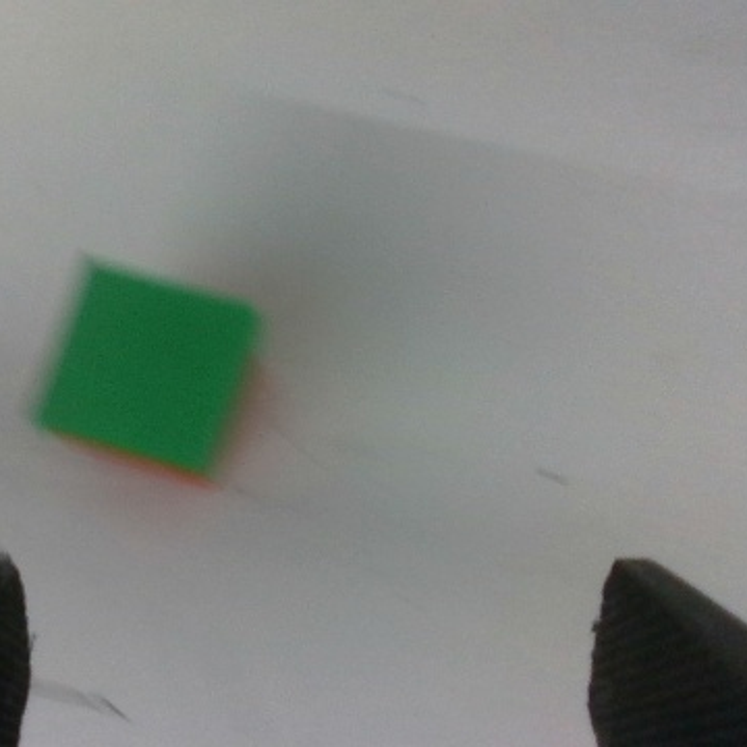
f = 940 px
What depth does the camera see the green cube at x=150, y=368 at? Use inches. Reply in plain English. Its depth is about 10.1 in.
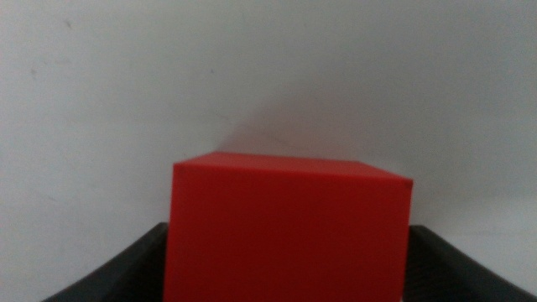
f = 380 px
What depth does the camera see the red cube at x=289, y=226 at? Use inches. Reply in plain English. Its depth is about 3.7 in.
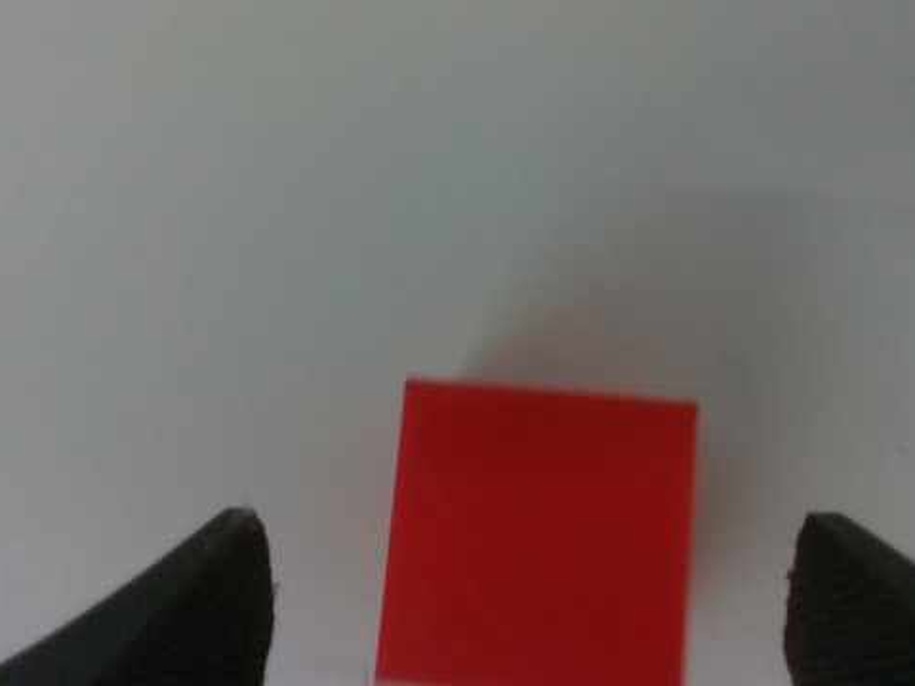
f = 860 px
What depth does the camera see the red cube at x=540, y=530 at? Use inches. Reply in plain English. Its depth is about 5.6 in.
